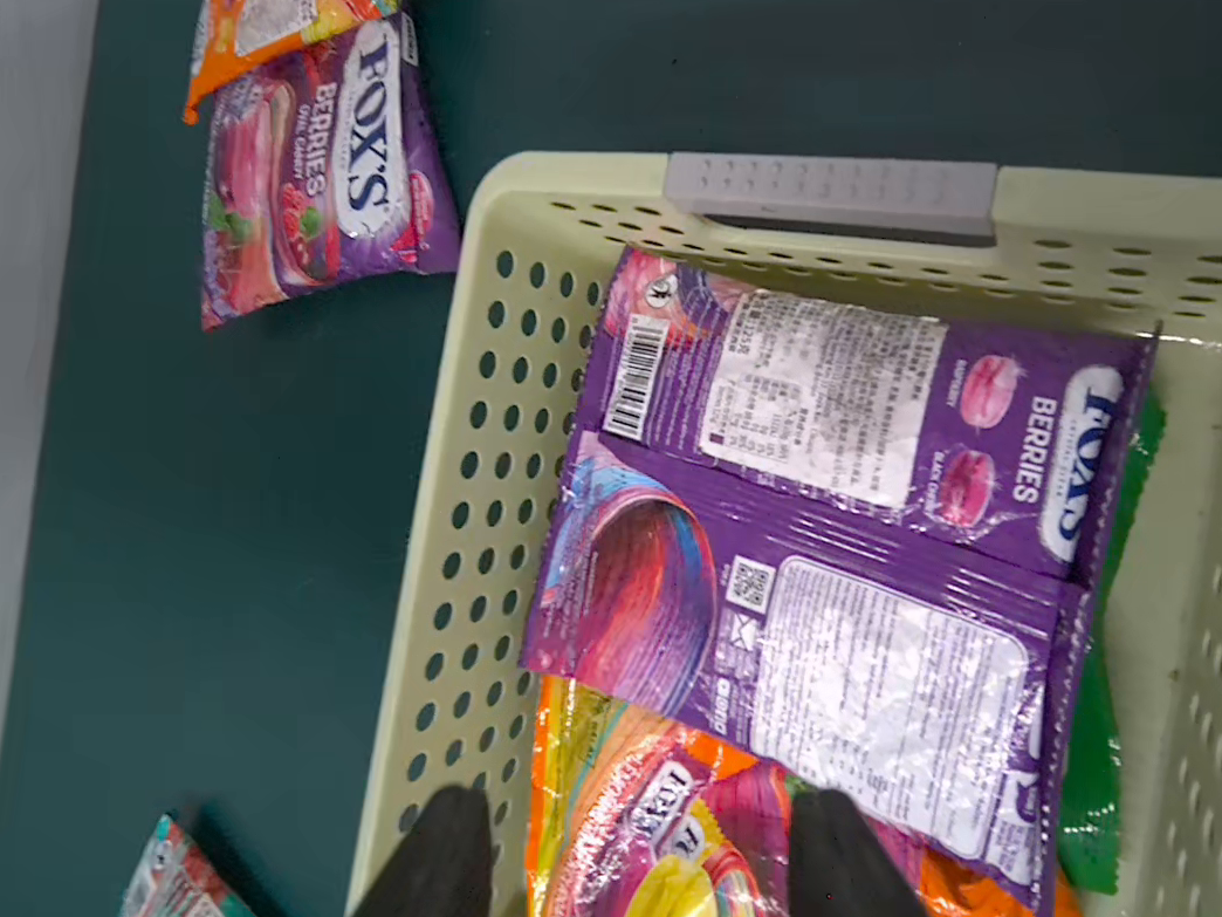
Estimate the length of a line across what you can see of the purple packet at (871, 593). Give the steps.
Real span ≈ 14.7 cm
Edge pixels: (549, 536), (1089, 633)
Apparent span = √((1089 - 549)² + (633 - 536)²) = 549 px
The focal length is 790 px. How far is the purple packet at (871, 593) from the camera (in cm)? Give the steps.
Distance from the camera = focal length · real span / apparent span = 790 · 14.7 / 549 = 21.2 cm
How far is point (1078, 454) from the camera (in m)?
0.18
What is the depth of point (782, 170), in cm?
18.9
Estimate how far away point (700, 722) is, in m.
0.23
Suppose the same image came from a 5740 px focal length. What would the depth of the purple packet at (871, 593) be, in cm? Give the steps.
Distance from the camera = focal length · real span / apparent span = 5740 · 14.7 / 549 = 153.7 cm
